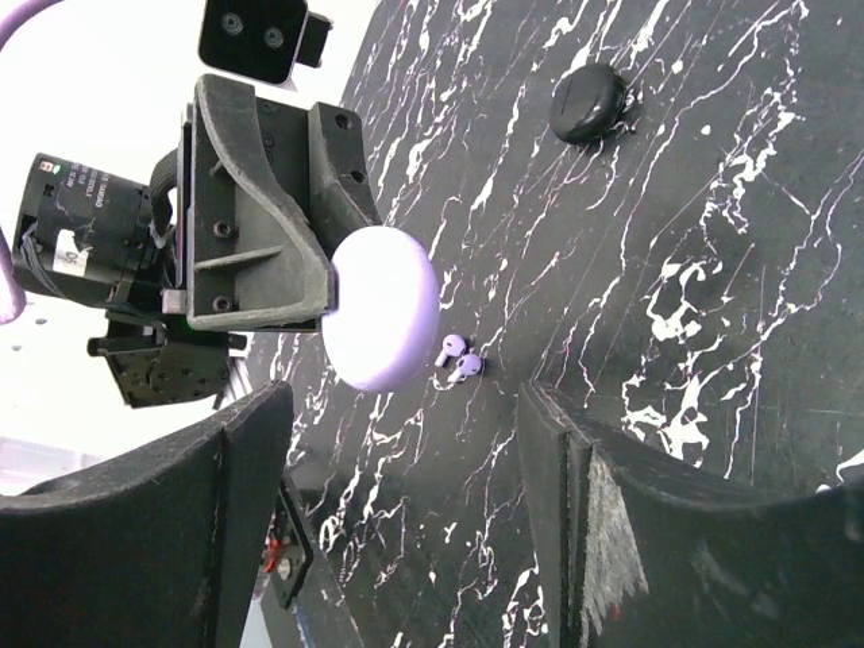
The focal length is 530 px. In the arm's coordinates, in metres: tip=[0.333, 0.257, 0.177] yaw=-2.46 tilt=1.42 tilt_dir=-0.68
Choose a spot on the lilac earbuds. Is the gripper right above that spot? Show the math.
Lilac earbuds: pixel (467, 363)
Spot straight below the gripper: (404, 388)
Error right in the picture ≈ -0.133 m (as if seen from straight overhead; perspective puts the point's pixel right of the landing spot)
Error up in the picture ≈ 0.081 m
Picture right, in the arm's axes = (cos(yaw), sin(yaw)) = (cos(-2.46), sin(-2.46)) = (-0.777, -0.630)
Picture up, in the arm's axes = (-sin(yaw), cos(yaw)) = (0.630, -0.777)
Move = error right × picture right + error up × picture up = -0.133 × (-0.777, -0.630) + 0.081 × (0.630, -0.777) = (0.154, 0.021) m
New position = tip + move = (0.333, 0.257) + (0.154, 0.021) = (0.487, 0.278) m
Distance to move = √(0.154² + 0.021²) = 0.155 m
Lined up (within 0.02 m)? 0.155 ≥ 0.02, so no
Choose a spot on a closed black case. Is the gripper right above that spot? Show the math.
Closed black case: pixel (587, 101)
Spot straight below the gripper: (404, 388)
Error right in the picture ≈ -0.005 m (as if seen from straight overhead; perspective puts the point's pixel right of the landing spot)
Error up in the picture ≈ 0.204 m
Picture right, in the arm's axes = (cos(yaw), sin(yaw)) = (cos(-2.46), sin(-2.46)) = (-0.777, -0.630)
Picture up, in the arm's axes = (-sin(yaw), cos(yaw)) = (0.630, -0.777)
Move = error right × picture right + error up × picture up = -0.005 × (-0.777, -0.630) + 0.204 × (0.630, -0.777) = (0.132, -0.155) m
New position = tip + move = (0.333, 0.257) + (0.132, -0.155) = (0.465, 0.102) m
Distance to move = √(0.132² + (-0.155)²) = 0.204 m
Lined up (within 0.02 m)? 0.204 ≥ 0.02, so no
